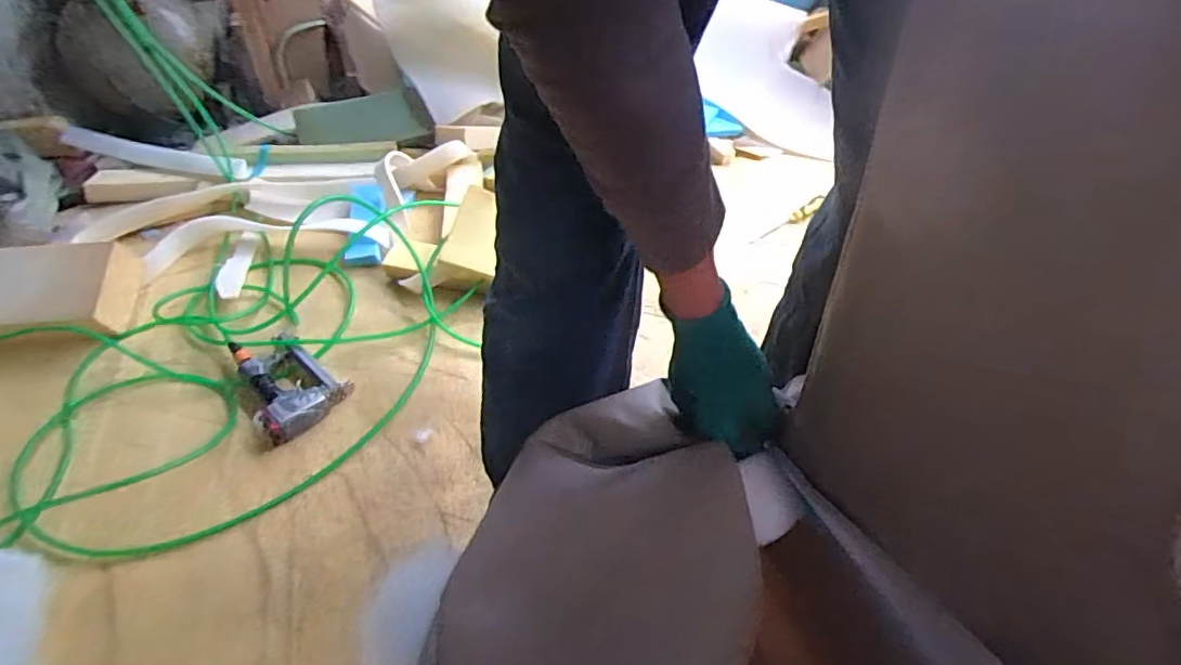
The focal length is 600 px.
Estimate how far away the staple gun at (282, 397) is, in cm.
97.6
